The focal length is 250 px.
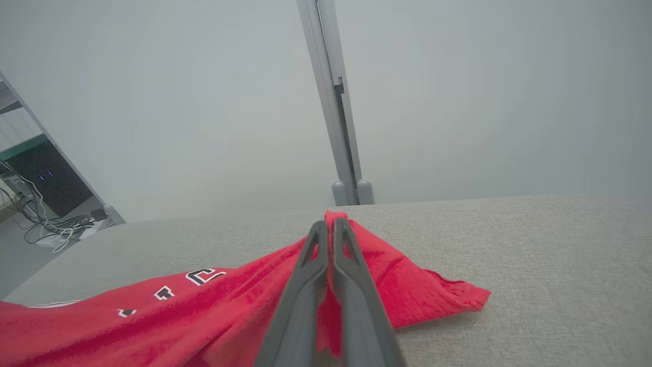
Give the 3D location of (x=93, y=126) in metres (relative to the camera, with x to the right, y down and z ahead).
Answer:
(-0.740, -0.246, 0.780)

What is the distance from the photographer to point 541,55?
45.2 centimetres

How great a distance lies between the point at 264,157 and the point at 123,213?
2.430ft

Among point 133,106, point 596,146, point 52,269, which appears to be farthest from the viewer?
point 133,106

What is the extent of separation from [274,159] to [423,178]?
40.6cm

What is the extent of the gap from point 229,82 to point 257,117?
10.1 cm

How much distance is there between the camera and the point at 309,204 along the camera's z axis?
776 mm

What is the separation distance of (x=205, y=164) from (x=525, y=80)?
826 millimetres

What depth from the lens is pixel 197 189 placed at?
33.29 inches

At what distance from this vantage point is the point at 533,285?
217 mm

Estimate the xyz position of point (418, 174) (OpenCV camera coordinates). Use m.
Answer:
(0.237, -0.075, 0.648)

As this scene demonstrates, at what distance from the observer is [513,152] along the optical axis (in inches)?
22.21

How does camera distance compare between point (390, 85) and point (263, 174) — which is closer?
point (390, 85)

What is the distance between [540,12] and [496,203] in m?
0.370

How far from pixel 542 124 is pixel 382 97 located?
0.338 metres

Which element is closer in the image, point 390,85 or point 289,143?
point 390,85

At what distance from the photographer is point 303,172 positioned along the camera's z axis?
2.356ft

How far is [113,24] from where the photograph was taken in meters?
0.582

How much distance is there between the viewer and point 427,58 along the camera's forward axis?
0.497 m

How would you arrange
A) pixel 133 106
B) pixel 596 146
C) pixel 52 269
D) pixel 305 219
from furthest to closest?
1. pixel 133 106
2. pixel 596 146
3. pixel 52 269
4. pixel 305 219

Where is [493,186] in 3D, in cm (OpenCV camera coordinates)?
(41.6, -4.1, 62.4)

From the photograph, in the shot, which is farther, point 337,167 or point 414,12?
point 337,167

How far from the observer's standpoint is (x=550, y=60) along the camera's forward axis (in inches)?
17.87
